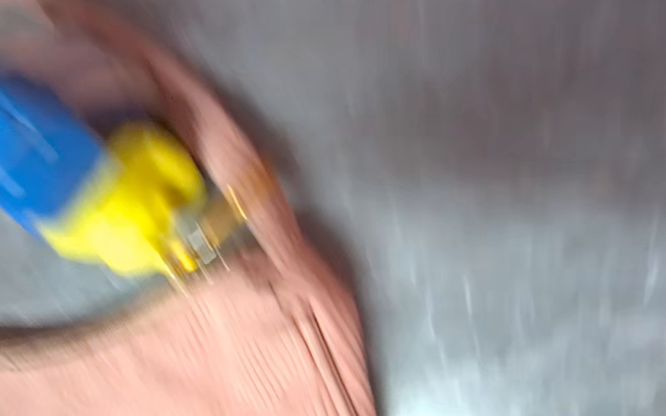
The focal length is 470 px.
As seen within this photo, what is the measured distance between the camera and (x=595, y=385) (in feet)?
0.586

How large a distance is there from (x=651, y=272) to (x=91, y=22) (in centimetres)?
23.9

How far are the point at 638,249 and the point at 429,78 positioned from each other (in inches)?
3.75

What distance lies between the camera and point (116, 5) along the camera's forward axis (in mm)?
202

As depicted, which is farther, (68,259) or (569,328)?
(68,259)

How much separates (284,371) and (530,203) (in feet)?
0.362

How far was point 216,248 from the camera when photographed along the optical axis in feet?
0.590

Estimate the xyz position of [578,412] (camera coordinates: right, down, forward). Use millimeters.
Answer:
(95, 75, 180)

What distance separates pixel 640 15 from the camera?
175mm

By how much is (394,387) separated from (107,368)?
125mm

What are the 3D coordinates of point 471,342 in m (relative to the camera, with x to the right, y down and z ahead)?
(0.055, 0.051, 0.185)

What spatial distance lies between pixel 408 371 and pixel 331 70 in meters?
0.116

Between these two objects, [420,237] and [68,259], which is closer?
[420,237]

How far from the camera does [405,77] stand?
0.186m

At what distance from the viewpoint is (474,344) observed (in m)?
0.185

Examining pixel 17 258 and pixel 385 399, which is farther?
pixel 17 258

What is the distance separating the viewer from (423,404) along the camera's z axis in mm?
188

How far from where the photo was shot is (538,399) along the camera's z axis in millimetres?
182

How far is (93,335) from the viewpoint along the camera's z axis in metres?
0.199

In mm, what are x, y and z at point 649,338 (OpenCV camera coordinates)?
(116, 46, 176)
